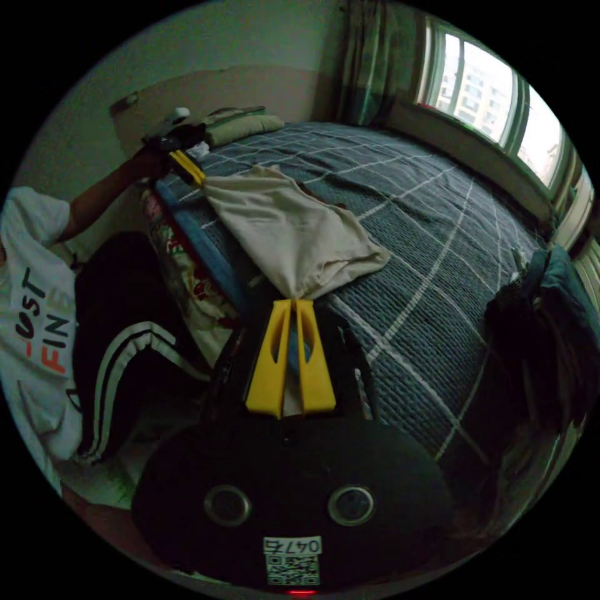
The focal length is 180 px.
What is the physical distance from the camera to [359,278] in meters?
0.29

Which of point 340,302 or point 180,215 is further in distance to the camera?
point 180,215

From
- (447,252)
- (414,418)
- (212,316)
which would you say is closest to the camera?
(414,418)

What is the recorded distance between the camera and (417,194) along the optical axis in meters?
0.47

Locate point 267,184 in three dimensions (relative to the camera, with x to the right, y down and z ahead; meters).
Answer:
(-0.077, -0.295, 0.371)

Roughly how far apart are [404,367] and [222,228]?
0.42 meters

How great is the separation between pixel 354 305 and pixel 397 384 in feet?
0.44

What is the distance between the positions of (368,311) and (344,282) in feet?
0.20

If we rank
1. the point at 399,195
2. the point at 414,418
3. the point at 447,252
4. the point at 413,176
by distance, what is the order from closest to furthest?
the point at 414,418
the point at 447,252
the point at 399,195
the point at 413,176

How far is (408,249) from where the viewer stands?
33.4 cm

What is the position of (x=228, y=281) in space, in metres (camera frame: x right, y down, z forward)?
(-0.114, -0.038, 0.273)

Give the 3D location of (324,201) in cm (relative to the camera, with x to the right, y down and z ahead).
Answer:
(6.4, -25.4, 38.9)

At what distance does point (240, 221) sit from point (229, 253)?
7.7cm

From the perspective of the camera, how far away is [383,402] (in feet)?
0.64

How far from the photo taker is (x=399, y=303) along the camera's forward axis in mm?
270

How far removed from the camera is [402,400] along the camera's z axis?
20.0 centimetres

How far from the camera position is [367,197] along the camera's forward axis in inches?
16.24

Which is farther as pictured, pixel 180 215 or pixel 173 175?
pixel 173 175

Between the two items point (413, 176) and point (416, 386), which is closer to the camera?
point (416, 386)

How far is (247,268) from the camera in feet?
0.94

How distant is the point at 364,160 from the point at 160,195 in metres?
0.78

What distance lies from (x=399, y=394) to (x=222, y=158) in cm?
94.5

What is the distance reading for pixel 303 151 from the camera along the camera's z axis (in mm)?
566
